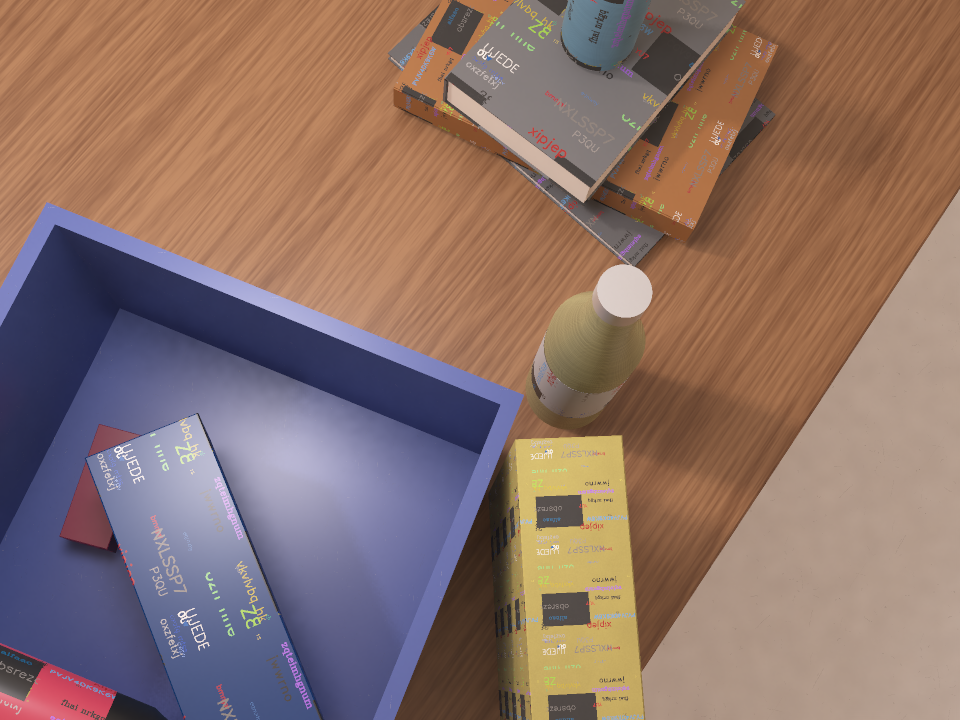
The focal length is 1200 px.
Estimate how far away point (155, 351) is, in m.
0.849
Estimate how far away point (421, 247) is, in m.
0.885
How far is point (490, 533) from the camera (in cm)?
83.5
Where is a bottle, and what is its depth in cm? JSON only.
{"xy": [590, 349], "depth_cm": 69.7}
